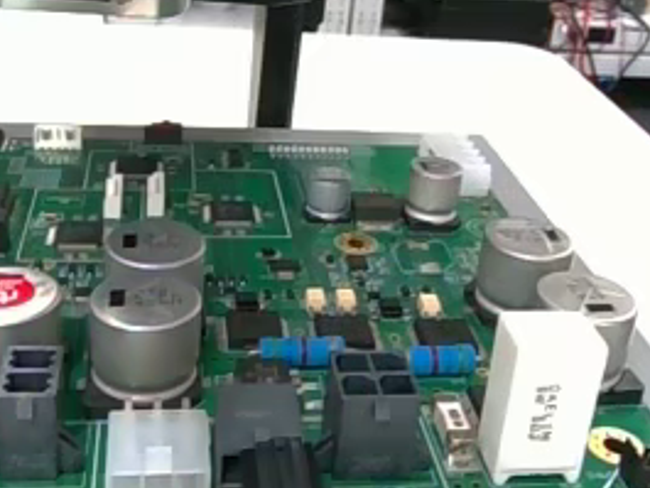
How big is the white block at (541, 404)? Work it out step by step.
Physical span ~ 2.6 cm
Endpoints: (528, 477), (558, 313)
Span in the image = sqrt((558 - 528)**2 + (477 - 313)**2) = 167 px
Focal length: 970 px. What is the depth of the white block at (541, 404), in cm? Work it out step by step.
Distance = focal length * physical span / span in the image = 970 * 2.6 / 167 = 15.1 cm
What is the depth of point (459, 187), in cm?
24.2
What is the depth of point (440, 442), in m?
0.154
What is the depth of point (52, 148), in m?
0.252
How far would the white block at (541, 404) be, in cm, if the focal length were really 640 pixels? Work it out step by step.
Distance = focal length * physical span / span in the image = 640 * 2.6 / 167 = 10.0 cm
